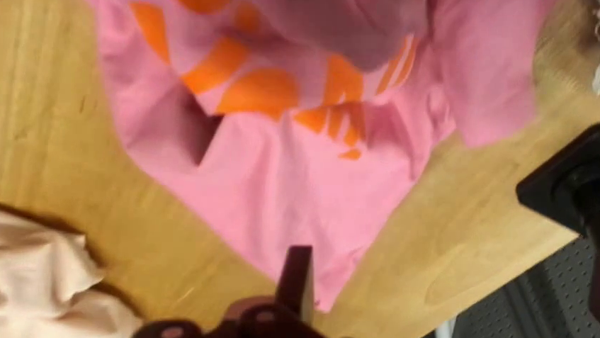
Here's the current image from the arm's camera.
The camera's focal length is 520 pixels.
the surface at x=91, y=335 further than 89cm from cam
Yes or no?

no

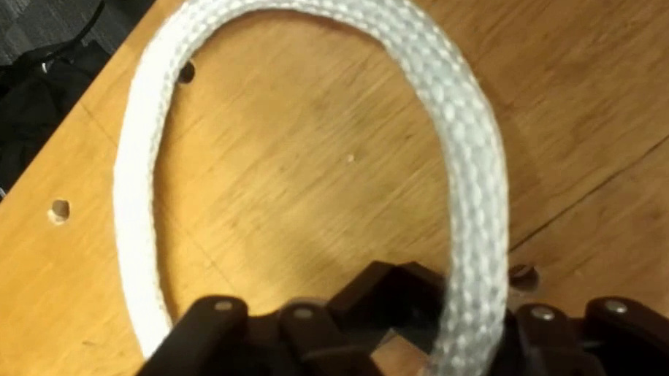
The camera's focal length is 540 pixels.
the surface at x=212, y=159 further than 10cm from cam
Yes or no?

yes

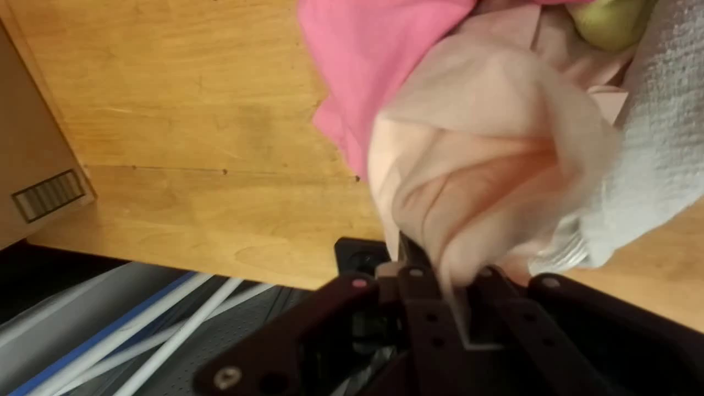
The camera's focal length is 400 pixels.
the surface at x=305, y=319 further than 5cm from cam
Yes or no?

yes

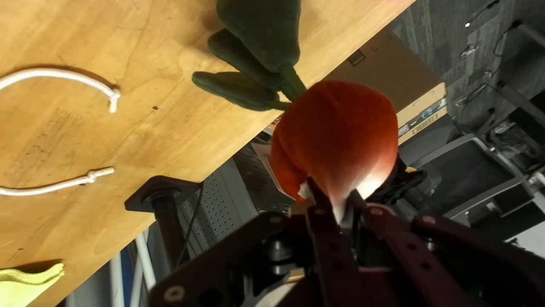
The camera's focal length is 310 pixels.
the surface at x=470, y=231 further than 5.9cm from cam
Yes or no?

yes

